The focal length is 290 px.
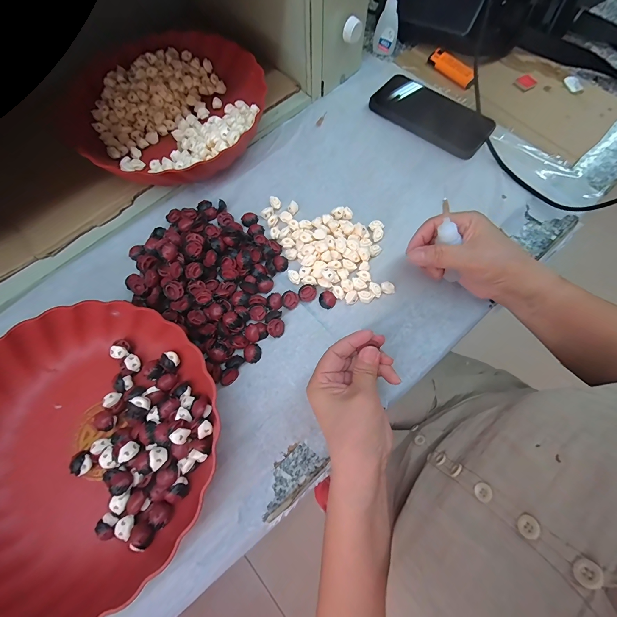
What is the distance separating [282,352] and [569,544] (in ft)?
0.791

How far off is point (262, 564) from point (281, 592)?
92 millimetres

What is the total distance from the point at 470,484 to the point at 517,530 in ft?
0.124

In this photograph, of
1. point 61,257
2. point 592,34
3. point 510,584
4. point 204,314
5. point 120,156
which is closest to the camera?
point 510,584

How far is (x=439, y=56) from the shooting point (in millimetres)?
451

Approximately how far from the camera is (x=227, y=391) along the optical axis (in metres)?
0.296

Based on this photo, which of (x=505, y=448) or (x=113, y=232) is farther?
(x=113, y=232)

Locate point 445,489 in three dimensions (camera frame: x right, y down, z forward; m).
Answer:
(0.106, 0.141, 0.228)

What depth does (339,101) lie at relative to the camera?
0.435 metres

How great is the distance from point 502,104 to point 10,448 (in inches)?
28.88

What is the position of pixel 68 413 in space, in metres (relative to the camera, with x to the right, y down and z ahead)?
(-0.259, 0.114, 0.317)

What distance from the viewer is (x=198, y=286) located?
31.5cm

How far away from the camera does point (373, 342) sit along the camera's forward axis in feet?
0.883

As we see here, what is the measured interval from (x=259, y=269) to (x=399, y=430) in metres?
0.276

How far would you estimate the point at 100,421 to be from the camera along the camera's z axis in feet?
0.898

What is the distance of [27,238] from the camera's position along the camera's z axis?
359 mm

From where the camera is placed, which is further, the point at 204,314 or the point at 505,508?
the point at 204,314

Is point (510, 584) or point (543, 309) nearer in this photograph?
point (510, 584)

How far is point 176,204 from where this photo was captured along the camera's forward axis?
1.245 ft

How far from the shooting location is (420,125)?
0.407m

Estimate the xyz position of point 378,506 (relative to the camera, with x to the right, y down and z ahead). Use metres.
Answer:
(0.057, 0.162, 0.240)

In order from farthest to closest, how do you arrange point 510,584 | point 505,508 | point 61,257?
point 61,257 > point 505,508 > point 510,584

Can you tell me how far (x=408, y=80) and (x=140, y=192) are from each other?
40.8cm
